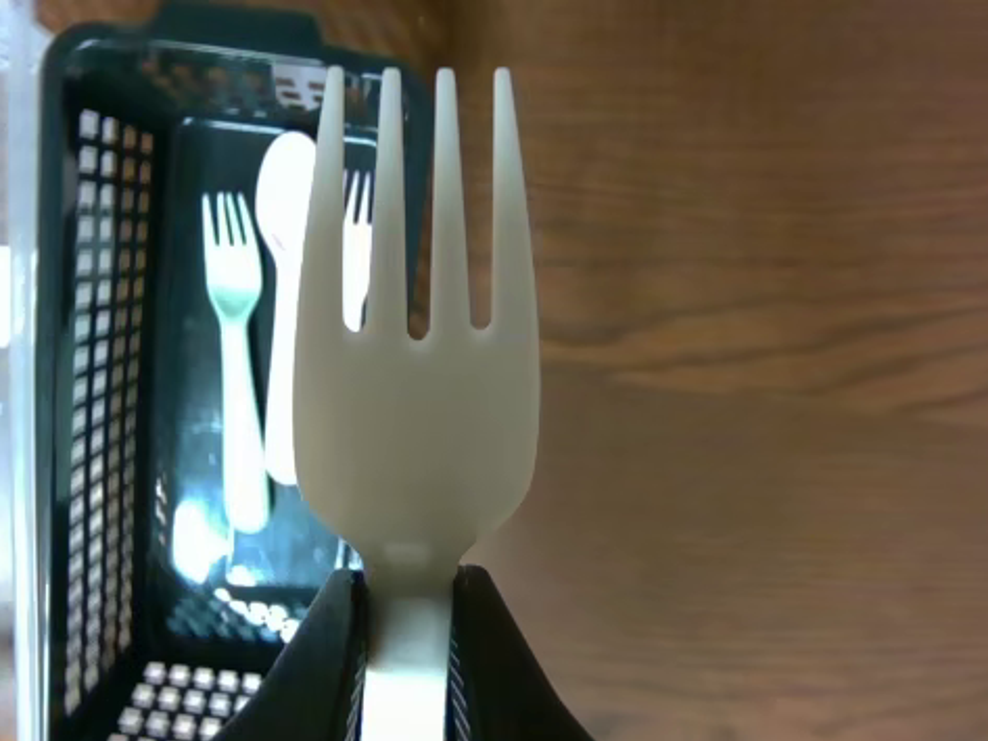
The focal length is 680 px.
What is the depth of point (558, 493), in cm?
33.7
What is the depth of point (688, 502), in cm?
33.8
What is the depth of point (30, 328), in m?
0.23
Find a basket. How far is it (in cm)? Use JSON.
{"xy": [180, 92], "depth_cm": 26.4}
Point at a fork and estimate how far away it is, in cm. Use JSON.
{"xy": [230, 247], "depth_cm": 30.8}
